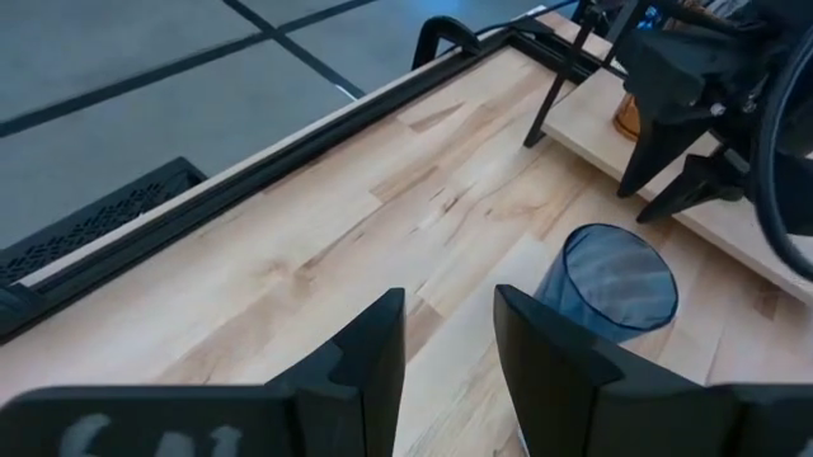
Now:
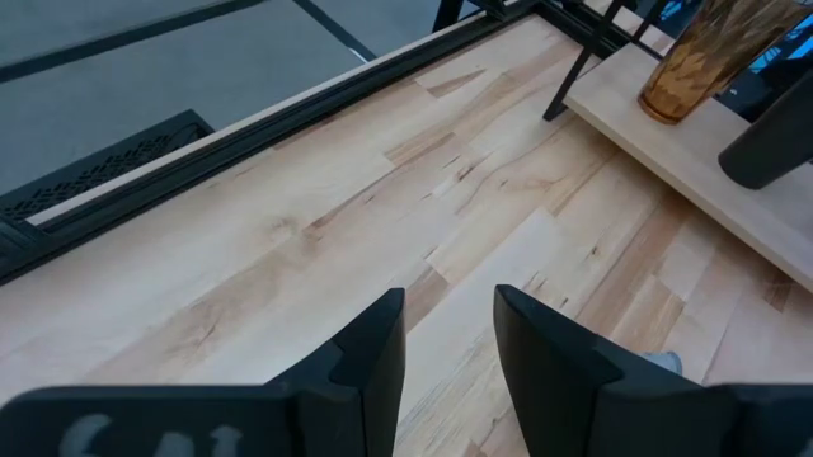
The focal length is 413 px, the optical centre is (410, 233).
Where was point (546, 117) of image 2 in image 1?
[527, 144]
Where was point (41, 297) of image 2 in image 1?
[34, 358]
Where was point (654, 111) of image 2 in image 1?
[629, 132]
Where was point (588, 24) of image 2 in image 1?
[560, 53]
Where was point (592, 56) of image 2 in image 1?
[566, 83]
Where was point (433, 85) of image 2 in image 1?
[415, 121]
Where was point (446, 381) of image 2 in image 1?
[444, 415]
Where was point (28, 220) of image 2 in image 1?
[21, 281]
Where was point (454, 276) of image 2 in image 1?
[446, 307]
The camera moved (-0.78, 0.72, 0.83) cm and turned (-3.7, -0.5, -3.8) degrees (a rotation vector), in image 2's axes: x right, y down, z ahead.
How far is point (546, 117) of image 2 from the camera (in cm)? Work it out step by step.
Same point in image 1: (527, 144)
Lens distortion: small
Without the rotation = (527, 144) rotated by (3.7, 0.5, 3.8) degrees = (539, 124)
Shift in x = 539 - 546 = -7 px, too small to triangulate
Depth ≈ 52.5 cm
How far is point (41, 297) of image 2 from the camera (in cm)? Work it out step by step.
Same point in image 1: (34, 358)
Lens distortion: small
Without the rotation = (34, 358) rotated by (3.7, 0.5, 3.8) degrees = (40, 304)
Shift in y = 304 - 297 = 7 px, too small to triangulate
Depth ≈ 29.7 cm
